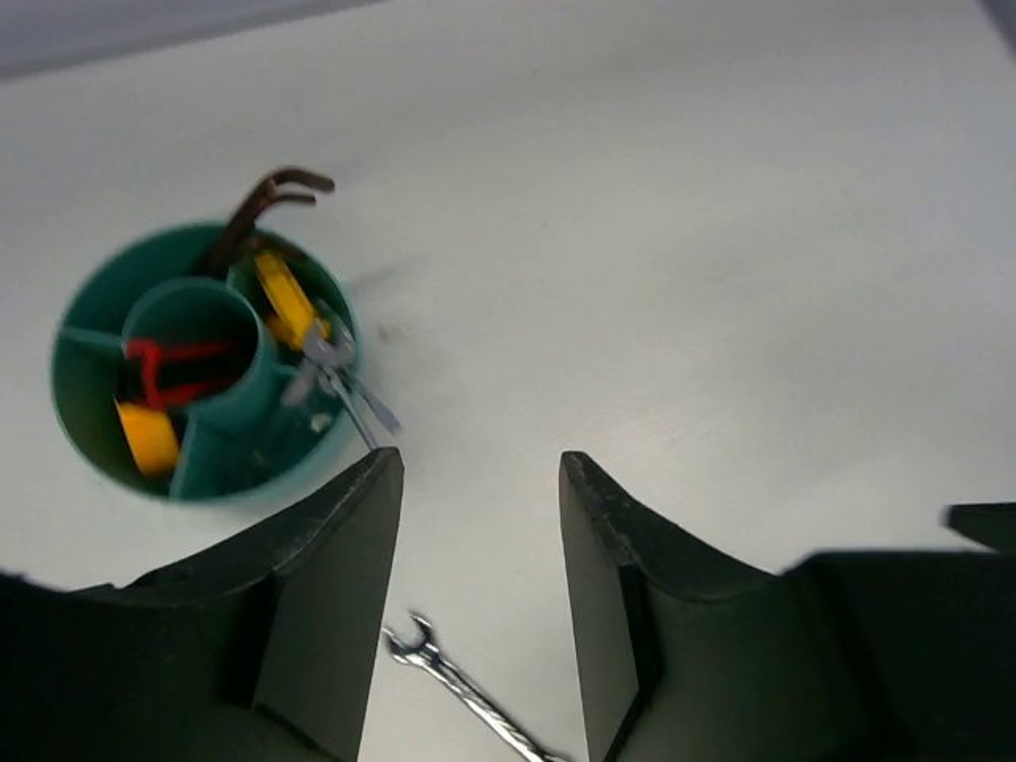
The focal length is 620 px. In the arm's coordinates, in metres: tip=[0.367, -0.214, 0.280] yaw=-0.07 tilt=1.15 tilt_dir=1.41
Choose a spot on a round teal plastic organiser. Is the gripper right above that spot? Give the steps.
Round teal plastic organiser: at (135, 277)
Going straight down, the gripper lands at: (414, 519)
Error right in the picture ≈ -0.163 m
Error up in the picture ≈ 0.126 m
Picture right, in the arm's axes = (cos(yaw), sin(yaw)) = (cos(-0.07), sin(-0.07)) = (0.998, -0.070)
Picture up, in the arm's axes = (-sin(yaw), cos(yaw)) = (0.070, 0.998)
Move = error right * picture right + error up * picture up = -0.163 * (0.998, -0.070) + 0.126 * (0.070, 0.998) = (-0.154, 0.137) m
New position = tip + move = (0.367, -0.214) + (-0.154, 0.137) = (0.213, -0.077) m
Distance to move = sqrt((-0.154)^2 + 0.137^2) = 0.206 m
Lined up (within 0.02 m)? 0.206 >= 0.02, so no
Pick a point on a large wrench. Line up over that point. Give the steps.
Large wrench: at (421, 654)
Going straight down, the gripper lands at: (414, 519)
Error right in the picture ≈ 0.008 m
Error up in the picture ≈ -0.083 m
Picture right, in the arm's axes = (cos(yaw), sin(yaw)) = (cos(-0.07), sin(-0.07)) = (0.998, -0.070)
Picture up, in the arm's axes = (-sin(yaw), cos(yaw)) = (0.070, 0.998)
Move = error right * picture right + error up * picture up = 0.008 * (0.998, -0.070) + (-0.083) * (0.070, 0.998) = (0.002, -0.083) m
New position = tip + move = (0.367, -0.214) + (0.002, -0.083) = (0.369, -0.297) m
Distance to move = sqrt(0.002^2 + (-0.083)^2) = 0.083 m
Already lined up (within 0.02 m)? 0.083 >= 0.02, so no
